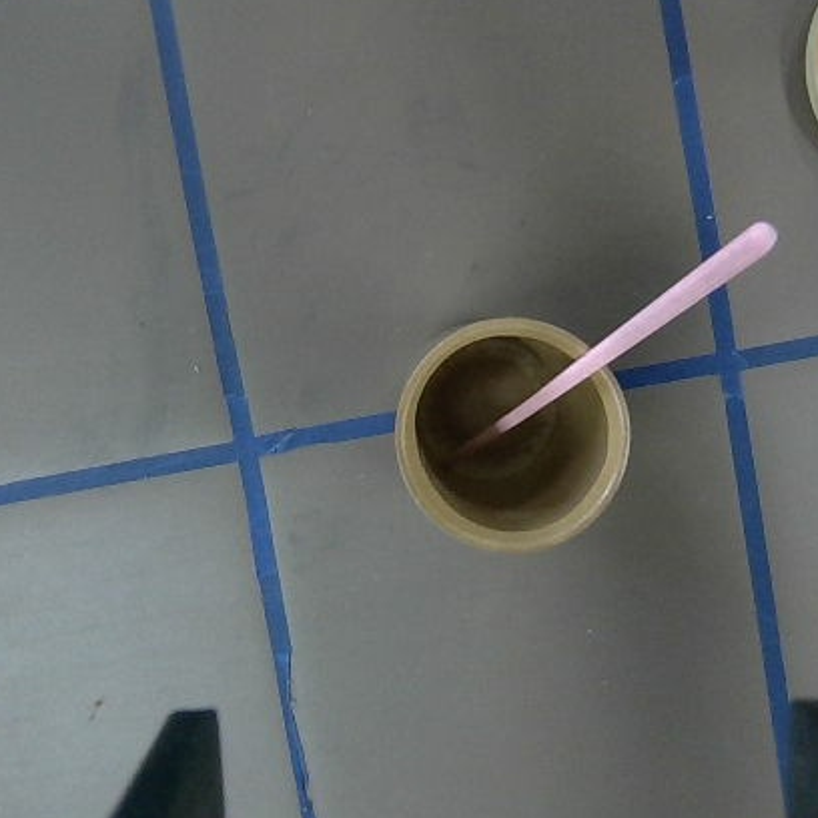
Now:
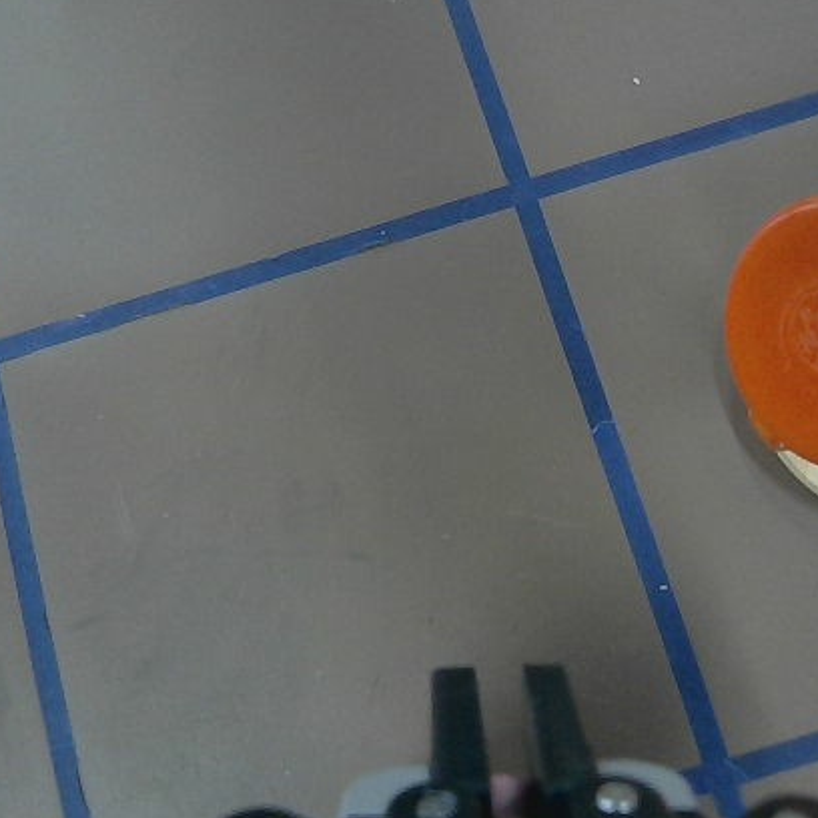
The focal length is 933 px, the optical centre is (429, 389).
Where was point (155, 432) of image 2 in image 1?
[303, 38]
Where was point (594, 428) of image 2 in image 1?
[675, 81]
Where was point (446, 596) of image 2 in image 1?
[537, 205]
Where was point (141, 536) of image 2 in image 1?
[287, 127]
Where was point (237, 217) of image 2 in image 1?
out of view
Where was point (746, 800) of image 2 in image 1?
[744, 382]
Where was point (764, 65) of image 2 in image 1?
out of view
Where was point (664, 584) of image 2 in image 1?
[710, 214]
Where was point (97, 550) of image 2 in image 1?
[248, 135]
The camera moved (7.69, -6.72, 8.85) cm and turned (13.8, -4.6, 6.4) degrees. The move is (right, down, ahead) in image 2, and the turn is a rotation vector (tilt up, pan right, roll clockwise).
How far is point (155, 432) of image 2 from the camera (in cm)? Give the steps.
Match in image 1: (303, 38)
Lens distortion: small
With the camera's turn undone = (303, 38) rotated by (-13.8, 4.6, -6.4) degrees = (360, 290)
Disparity in x = 360 - 155 = 205 px
Pixels from centre = 360 - 429 = -69 px
Depth = (focal length · move right - pixels from centre · move ahead) / disparity = (933 · 7.69 - (-69) · 8.85) / 205 = (7174.77 - (-610.65)) / 205 = 7785.42 / 205 = 38.0 cm
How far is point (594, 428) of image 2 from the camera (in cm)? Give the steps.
Match in image 1: (675, 81)
Lens distortion: small
With the camera's turn undone = (675, 81) rotated by (-13.8, 4.6, -6.4) degrees = (719, 283)
Disparity in y = 283 - 428 = -145 px
Pixels from centre = 283 - 389 = -106 px
Depth = (focal length · move down - pixels from centre · move ahead) / disparity = (933 · (-6.72) - (-106) · 8.85) / (-145) = (-6269.76 - (-938.1)) / (-145) = -5331.66 / (-145) = 36.8 cm
